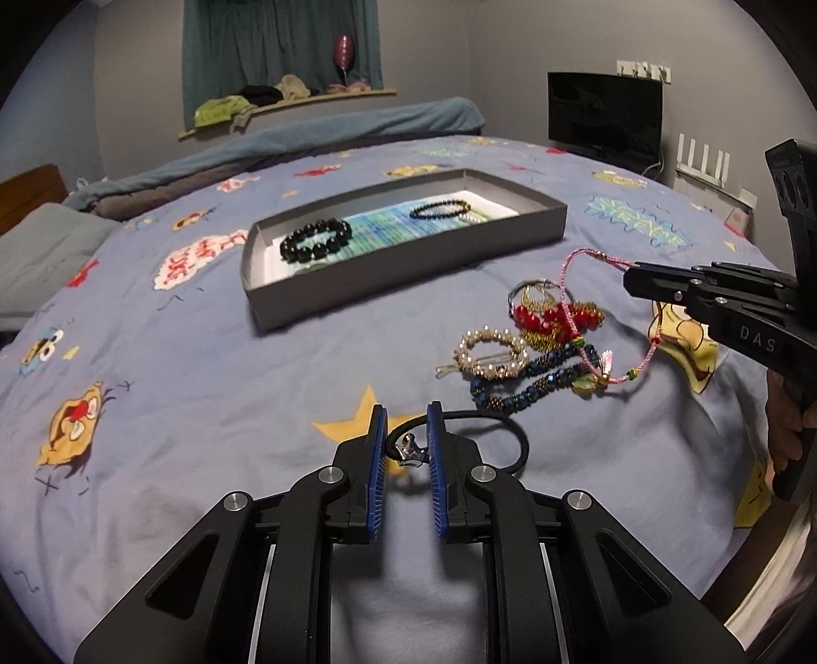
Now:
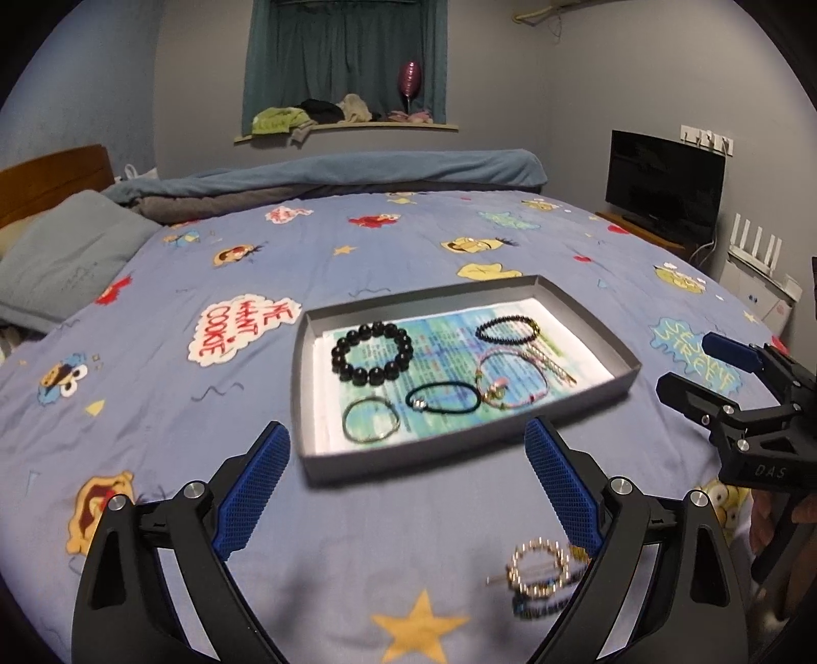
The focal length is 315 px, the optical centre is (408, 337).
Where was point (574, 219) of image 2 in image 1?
[511, 147]
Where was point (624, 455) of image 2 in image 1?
[565, 272]
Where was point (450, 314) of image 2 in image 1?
[386, 209]
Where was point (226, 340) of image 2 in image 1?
[187, 267]
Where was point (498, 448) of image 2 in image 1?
[435, 277]
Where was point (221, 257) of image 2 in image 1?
[179, 224]
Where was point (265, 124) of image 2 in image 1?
[207, 116]
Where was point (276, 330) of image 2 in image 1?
[232, 249]
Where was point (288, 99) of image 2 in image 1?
[226, 87]
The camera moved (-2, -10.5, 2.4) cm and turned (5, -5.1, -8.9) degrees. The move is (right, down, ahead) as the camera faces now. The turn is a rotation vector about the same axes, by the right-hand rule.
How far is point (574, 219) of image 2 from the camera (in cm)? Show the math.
Same point in image 1: (511, 147)
Lens distortion: too large to triangulate
Depth by eye ~ 79.1 cm
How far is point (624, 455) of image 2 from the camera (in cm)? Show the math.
Same point in image 1: (565, 272)
Lens distortion: too large to triangulate
Depth by eye ~ 19.3 cm
